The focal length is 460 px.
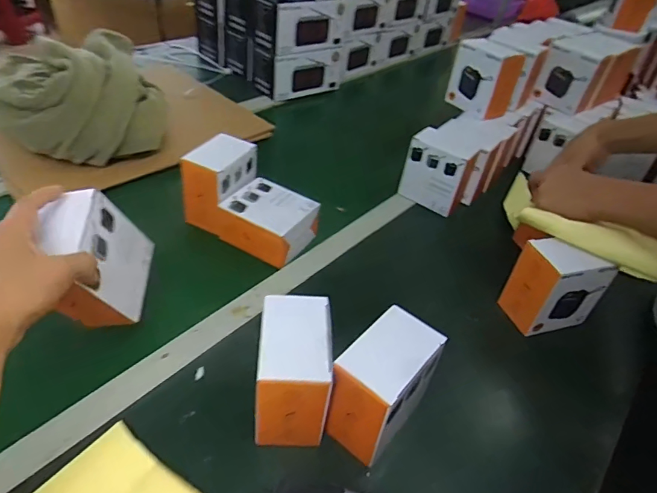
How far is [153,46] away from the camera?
1.17 m

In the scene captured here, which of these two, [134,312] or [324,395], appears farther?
[134,312]

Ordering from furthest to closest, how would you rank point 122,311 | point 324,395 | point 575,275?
point 575,275, point 122,311, point 324,395

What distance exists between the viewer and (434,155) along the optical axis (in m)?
0.73

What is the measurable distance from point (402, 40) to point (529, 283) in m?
0.96

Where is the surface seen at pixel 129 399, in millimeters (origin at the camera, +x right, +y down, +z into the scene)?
(-202, 155, 467)

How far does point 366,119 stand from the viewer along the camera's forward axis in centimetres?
133.9

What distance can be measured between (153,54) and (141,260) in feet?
2.72

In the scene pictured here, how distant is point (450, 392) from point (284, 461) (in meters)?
0.35

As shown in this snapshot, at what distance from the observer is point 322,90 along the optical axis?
1114mm

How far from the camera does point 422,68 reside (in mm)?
1556

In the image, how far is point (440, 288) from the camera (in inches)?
28.63

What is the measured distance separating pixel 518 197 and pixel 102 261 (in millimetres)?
660

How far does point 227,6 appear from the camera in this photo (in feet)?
3.40

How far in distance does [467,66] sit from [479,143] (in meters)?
0.16

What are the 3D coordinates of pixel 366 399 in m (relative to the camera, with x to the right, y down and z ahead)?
(0.032, 0.130, 0.391)

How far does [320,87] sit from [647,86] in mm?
784

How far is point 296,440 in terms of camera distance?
448 mm

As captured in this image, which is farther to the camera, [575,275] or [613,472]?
[613,472]

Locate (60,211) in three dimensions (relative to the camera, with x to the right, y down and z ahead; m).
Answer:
(-0.253, -0.033, 0.435)

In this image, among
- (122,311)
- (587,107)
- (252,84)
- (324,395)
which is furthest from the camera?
(252,84)

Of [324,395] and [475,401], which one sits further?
[475,401]

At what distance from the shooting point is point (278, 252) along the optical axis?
632 millimetres
